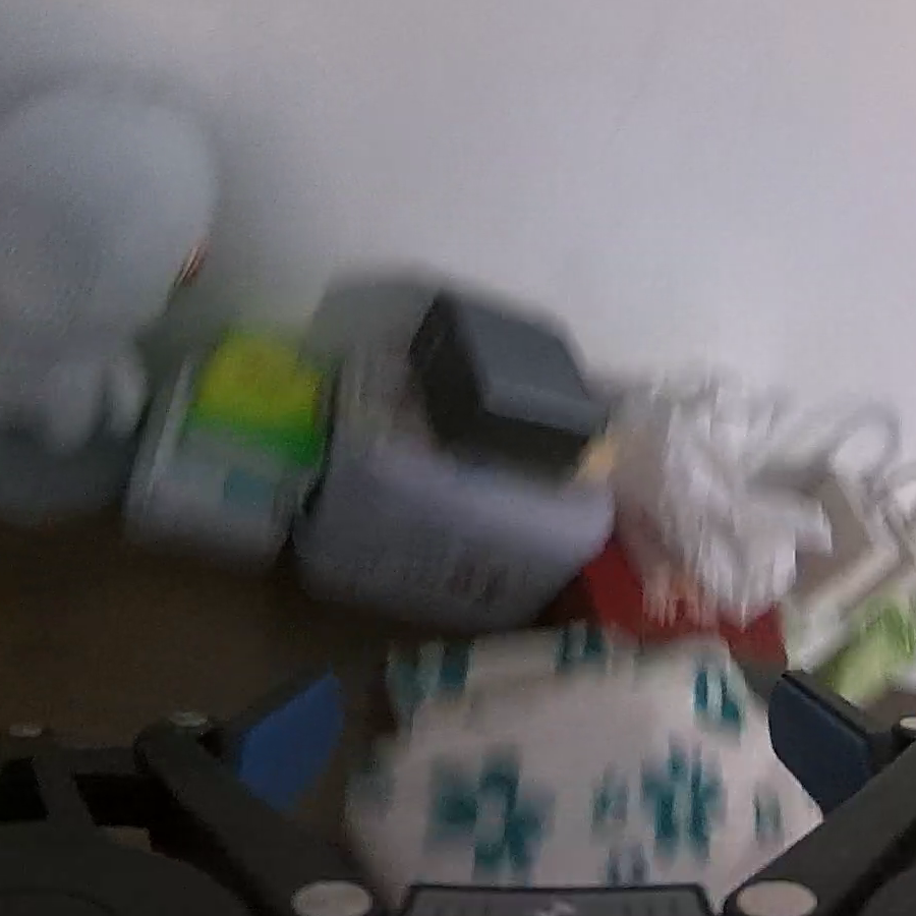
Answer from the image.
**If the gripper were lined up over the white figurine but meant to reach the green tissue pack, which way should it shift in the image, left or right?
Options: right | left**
right

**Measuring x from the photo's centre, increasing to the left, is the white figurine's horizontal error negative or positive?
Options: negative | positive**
positive

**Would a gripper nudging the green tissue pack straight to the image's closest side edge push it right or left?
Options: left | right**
left

